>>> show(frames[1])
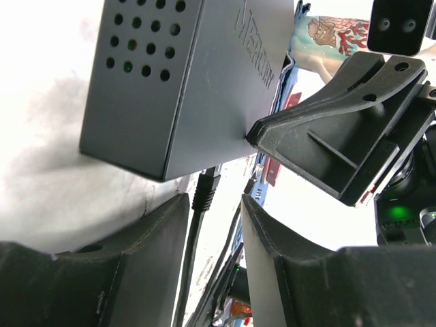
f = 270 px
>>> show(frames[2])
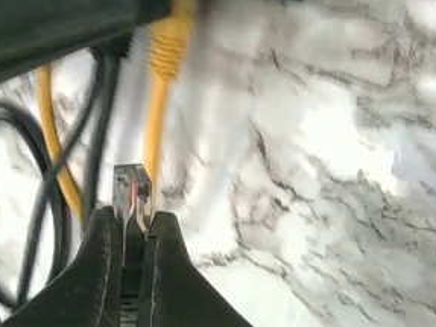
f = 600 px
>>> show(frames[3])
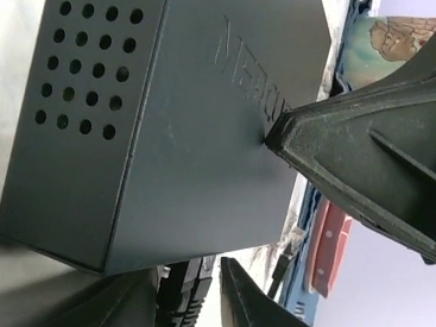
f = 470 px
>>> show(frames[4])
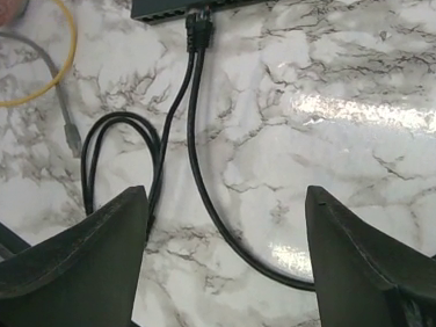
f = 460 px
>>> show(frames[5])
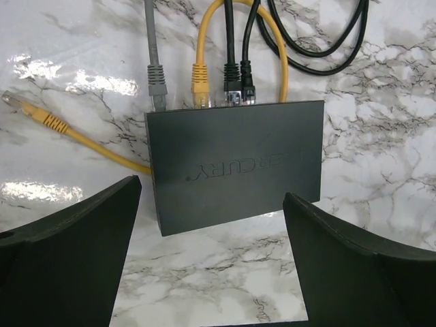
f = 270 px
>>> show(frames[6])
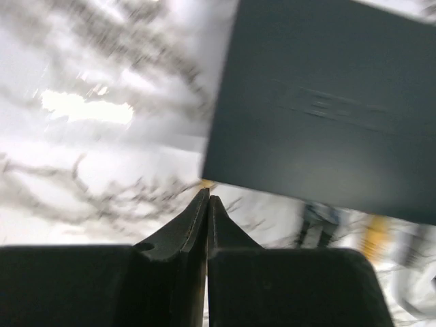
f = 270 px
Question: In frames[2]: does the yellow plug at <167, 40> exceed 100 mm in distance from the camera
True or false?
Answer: True

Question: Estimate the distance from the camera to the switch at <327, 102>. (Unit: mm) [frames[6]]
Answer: ~143 mm

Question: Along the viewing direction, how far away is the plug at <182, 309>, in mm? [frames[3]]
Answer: ~143 mm

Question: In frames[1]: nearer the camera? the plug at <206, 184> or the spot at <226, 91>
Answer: The spot at <226, 91>

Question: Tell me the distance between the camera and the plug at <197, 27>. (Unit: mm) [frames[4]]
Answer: ~374 mm

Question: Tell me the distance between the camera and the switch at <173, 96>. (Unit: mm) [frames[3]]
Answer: ~86 mm

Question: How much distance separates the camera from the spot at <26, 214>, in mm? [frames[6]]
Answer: ~184 mm

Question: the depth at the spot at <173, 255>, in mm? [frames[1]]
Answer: ~127 mm

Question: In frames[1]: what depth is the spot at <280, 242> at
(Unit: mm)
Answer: ~80 mm

